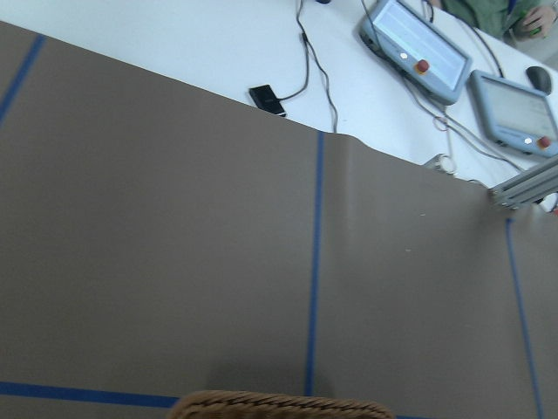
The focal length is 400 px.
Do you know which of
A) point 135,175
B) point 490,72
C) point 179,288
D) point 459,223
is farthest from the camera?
point 490,72

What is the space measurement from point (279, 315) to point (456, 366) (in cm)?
27.7

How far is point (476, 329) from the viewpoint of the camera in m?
0.61

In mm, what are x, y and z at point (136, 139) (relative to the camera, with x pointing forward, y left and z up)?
(496, 175, 88)

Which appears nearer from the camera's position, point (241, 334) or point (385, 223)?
point (241, 334)

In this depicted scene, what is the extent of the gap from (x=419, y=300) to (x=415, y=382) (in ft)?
0.37

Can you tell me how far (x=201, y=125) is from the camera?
54.4 cm

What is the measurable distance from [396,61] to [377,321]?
2.131 feet

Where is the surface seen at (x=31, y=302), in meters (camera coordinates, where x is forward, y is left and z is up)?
(0.384, 0.235, -0.087)

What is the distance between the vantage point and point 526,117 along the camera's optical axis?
109.3 cm

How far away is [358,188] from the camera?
618mm

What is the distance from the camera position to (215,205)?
506 millimetres

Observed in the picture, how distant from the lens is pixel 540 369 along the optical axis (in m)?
0.64

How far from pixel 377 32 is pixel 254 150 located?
0.56 meters

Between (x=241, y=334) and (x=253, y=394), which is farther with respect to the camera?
(x=241, y=334)

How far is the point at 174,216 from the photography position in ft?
1.57

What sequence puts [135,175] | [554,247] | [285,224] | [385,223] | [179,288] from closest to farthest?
[179,288]
[135,175]
[285,224]
[385,223]
[554,247]

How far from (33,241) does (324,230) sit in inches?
13.64

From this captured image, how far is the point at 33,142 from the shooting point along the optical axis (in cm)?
44.3

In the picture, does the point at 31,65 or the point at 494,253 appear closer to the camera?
the point at 31,65

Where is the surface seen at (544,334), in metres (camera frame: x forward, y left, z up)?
(0.670, -0.442, -0.206)

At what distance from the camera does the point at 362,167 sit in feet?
2.10

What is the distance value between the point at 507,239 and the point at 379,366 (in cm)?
38.1
